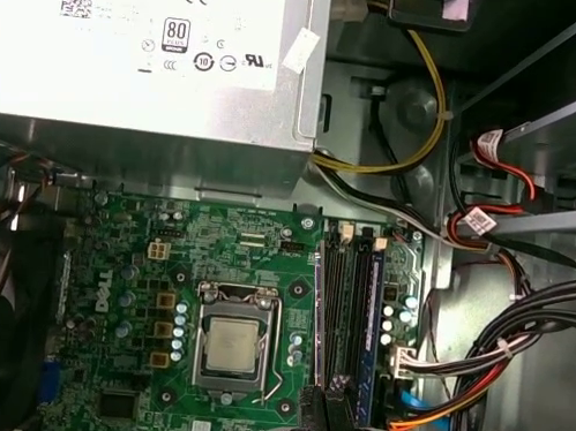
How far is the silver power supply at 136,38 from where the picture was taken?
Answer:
15.6 cm.
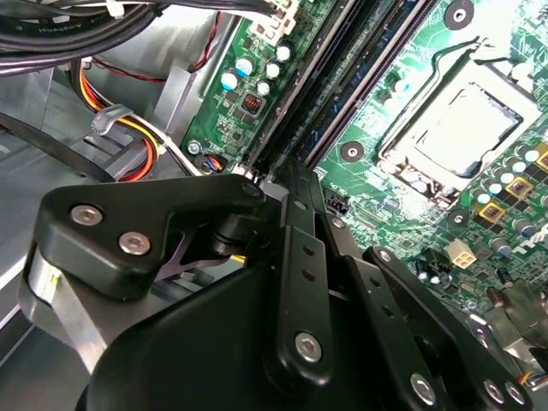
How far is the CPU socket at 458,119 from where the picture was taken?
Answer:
16.2 cm.
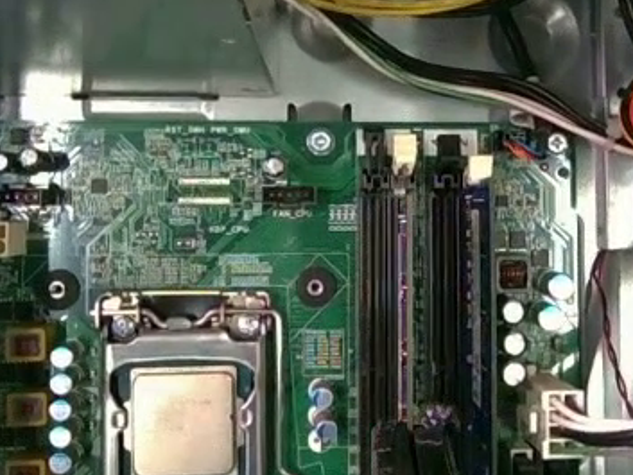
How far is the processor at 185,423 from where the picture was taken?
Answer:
21.1 cm.
